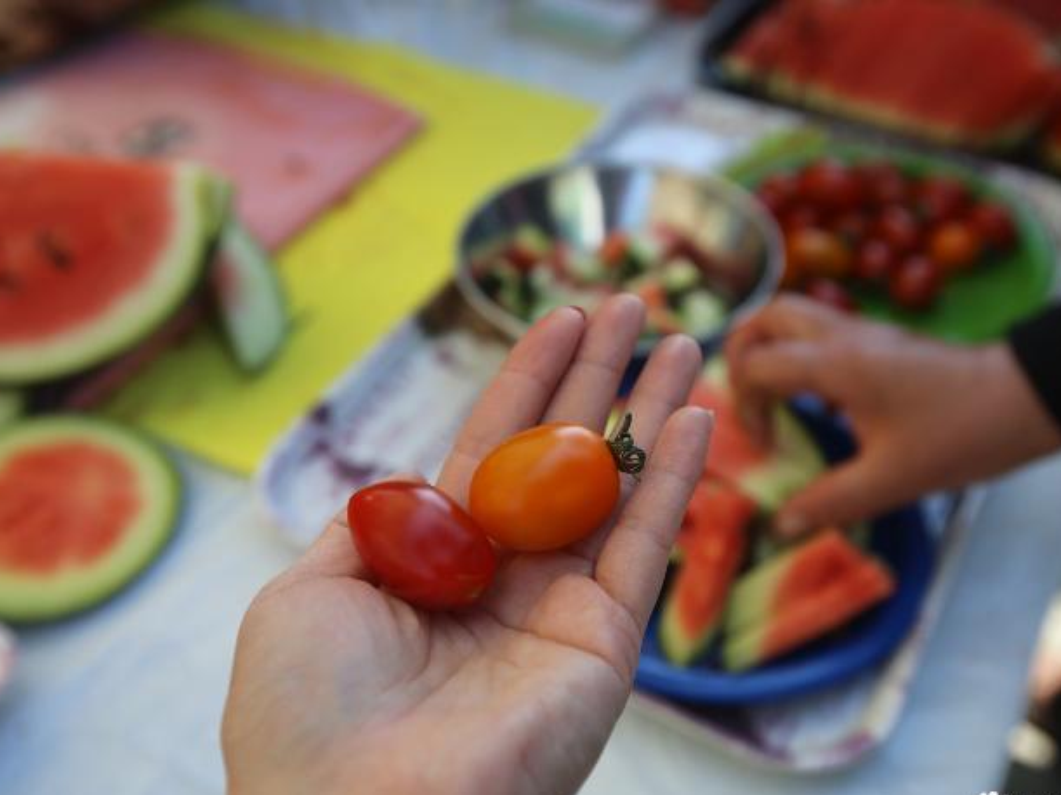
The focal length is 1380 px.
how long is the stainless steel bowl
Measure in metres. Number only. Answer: 0.194
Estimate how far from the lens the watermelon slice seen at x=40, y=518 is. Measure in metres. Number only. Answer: 0.696
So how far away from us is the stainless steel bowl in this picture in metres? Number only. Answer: 0.870
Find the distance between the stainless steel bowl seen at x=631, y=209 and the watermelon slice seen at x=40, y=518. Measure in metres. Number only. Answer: 0.401
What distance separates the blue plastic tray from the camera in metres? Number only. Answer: 0.632
